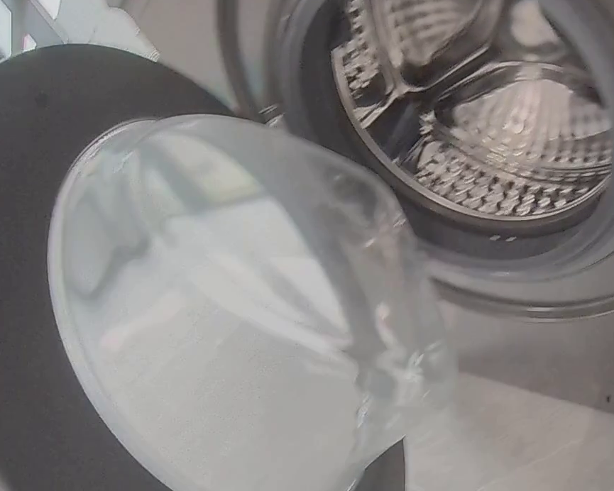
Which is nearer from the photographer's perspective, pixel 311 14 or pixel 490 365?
pixel 311 14

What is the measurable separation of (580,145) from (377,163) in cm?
30.7

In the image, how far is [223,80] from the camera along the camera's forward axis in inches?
16.45

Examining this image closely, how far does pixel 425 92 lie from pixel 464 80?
0.253 feet

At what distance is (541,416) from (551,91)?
511 mm

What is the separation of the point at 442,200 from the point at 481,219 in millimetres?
58

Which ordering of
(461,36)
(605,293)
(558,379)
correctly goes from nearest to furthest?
1. (605,293)
2. (558,379)
3. (461,36)

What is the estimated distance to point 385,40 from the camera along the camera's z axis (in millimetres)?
603

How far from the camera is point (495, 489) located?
43.0 centimetres

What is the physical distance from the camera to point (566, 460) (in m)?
0.39

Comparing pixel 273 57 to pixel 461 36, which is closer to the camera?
pixel 273 57

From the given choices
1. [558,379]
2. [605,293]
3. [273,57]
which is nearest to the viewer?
[605,293]

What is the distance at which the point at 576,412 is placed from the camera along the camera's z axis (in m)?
0.43

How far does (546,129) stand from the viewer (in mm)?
485

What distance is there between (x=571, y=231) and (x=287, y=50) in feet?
0.99

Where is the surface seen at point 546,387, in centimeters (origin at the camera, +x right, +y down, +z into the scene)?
(36.0, 20.6, 45.4)

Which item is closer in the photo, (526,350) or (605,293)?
(605,293)

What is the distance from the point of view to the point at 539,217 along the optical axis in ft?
1.16

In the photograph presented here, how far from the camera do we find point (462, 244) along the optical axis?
1.316ft

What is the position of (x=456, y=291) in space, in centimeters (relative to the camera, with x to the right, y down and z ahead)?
(18.3, 5.3, 43.4)

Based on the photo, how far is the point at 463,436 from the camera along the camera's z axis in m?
0.53

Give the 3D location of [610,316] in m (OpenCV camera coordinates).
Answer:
(0.290, 0.056, 0.276)

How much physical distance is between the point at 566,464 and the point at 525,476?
68mm
